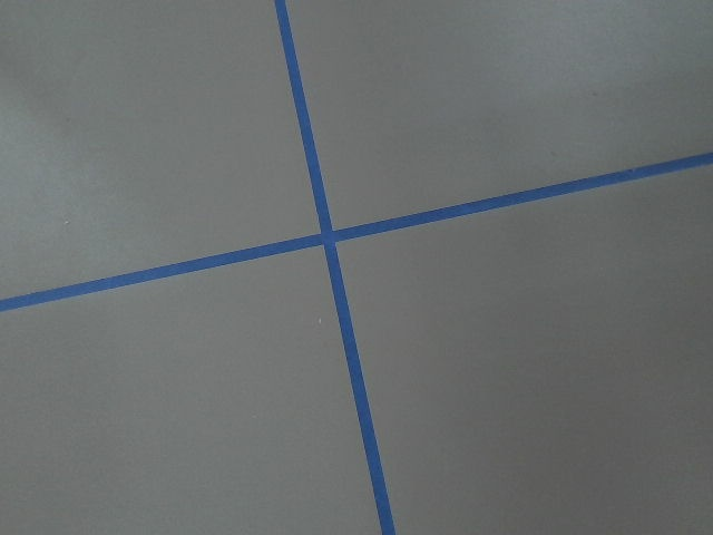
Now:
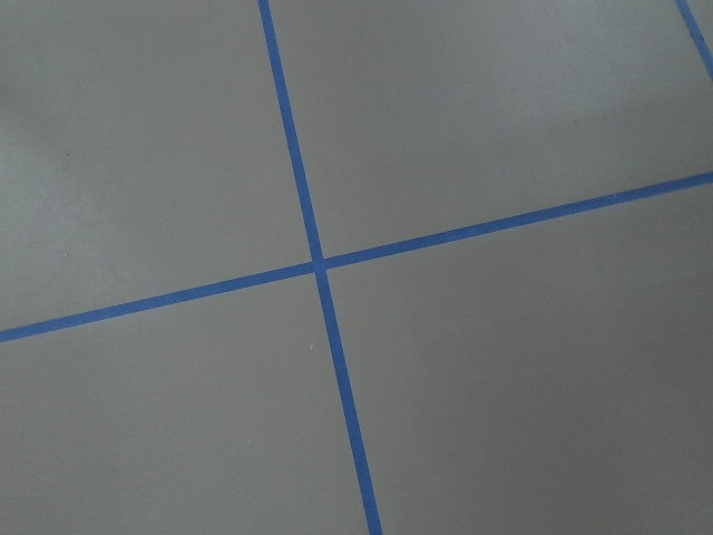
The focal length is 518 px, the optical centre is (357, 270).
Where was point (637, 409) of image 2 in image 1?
[653, 389]
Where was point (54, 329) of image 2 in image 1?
[54, 299]
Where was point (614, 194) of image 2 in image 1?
[634, 169]
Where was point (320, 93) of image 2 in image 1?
[330, 59]
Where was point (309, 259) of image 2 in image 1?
[317, 231]
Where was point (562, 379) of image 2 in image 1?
[576, 357]
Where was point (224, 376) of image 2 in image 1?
[229, 349]
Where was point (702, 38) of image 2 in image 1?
out of view
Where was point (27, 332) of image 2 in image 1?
[26, 302]
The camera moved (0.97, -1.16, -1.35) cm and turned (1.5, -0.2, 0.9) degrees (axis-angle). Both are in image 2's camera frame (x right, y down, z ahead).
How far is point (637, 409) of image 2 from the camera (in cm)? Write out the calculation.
Same point in image 1: (653, 389)
Lens distortion: small
Without the rotation = (653, 389) rotated by (-1.5, 0.2, -0.9) degrees = (659, 399)
Parallax in x = 659 - 637 = 22 px
Pixels from centre = 659 - 357 = 302 px
Depth = (focal length * move right - pixels from centre * move ahead) / parallax = (518 * 0.97 - 302 * (-1.35)) / 22 = (502.46 - (-407.7)) / 22 = 910.16 / 22 = 41.4 cm
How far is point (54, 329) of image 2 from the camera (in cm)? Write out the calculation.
Same point in image 1: (54, 299)
Lens distortion: small
Without the rotation = (54, 299) rotated by (-1.5, 0.2, -0.9) degrees = (56, 317)
Parallax in y = 317 - 329 = -12 px
Pixels from centre = 317 - 270 = 47 px
Depth = (focal length * move down - pixels from centre * move ahead) / parallax = (518 * (-1.16) - 47 * (-1.35)) / (-12) = (-600.88 - (-63.45)) / (-12) = -537.43 / (-12) = 44.8 cm
